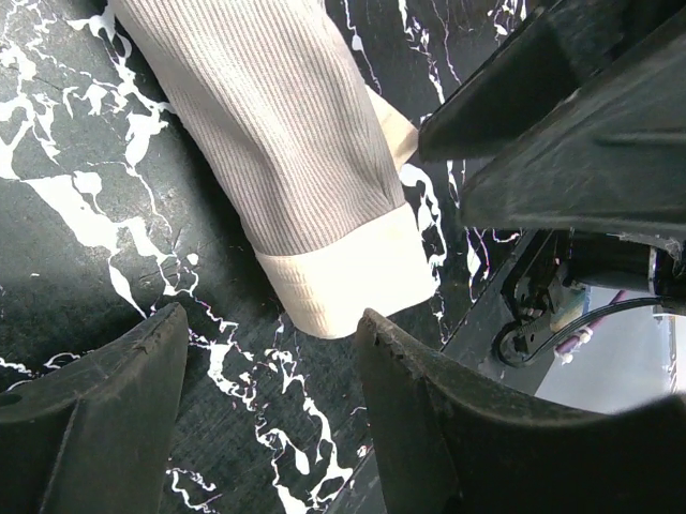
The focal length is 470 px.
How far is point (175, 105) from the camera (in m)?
0.147
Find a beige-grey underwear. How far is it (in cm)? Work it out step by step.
Position in the image: (293, 140)
Edges: (216, 179), (370, 90)
Apparent size = √((370 − 216)² + (179 − 90)²) = 178 px
True size ≈ 5.7 cm
Distance = focal length × true size ÷ apparent size = 470 × 5.7 ÷ 178 = 15.1 cm
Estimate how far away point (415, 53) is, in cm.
23.2
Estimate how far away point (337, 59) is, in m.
0.140
